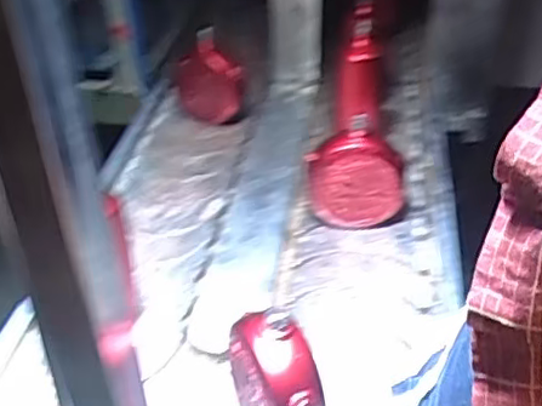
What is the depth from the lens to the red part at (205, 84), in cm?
135.3
